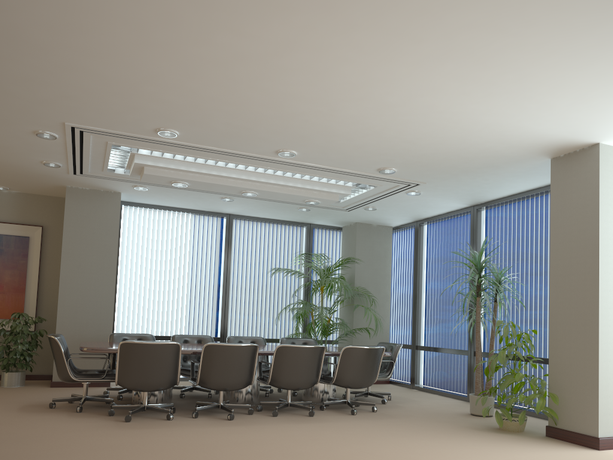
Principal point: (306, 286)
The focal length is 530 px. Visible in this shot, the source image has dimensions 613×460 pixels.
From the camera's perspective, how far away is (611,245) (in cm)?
532

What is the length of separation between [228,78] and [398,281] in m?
6.78

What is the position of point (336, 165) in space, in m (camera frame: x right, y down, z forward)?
(0.37, -1.47, 6.45)

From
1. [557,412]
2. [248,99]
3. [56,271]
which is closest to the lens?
[248,99]

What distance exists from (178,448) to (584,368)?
4.01m

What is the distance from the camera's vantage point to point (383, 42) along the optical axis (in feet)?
11.8

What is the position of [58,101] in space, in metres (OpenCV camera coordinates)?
(-2.26, -1.69, 4.83)

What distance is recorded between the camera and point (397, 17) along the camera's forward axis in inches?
130

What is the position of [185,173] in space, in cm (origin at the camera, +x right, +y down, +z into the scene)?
(-153, -143, 668)

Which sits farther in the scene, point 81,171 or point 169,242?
point 169,242

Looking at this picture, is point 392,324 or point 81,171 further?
point 392,324

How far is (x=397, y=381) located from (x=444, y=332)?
157cm

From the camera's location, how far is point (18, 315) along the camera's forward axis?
7863mm

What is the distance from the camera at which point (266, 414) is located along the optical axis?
634cm

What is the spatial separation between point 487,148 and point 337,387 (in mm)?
5024

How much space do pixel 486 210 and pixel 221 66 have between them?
215 inches

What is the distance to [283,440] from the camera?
4.98 metres

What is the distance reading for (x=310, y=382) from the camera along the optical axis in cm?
633

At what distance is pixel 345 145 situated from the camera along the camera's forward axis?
5.70 metres

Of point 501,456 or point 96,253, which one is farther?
point 96,253

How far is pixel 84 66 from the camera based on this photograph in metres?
4.13

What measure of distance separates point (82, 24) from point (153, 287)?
238 inches

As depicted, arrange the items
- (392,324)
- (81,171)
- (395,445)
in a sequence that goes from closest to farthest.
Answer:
(395,445)
(81,171)
(392,324)
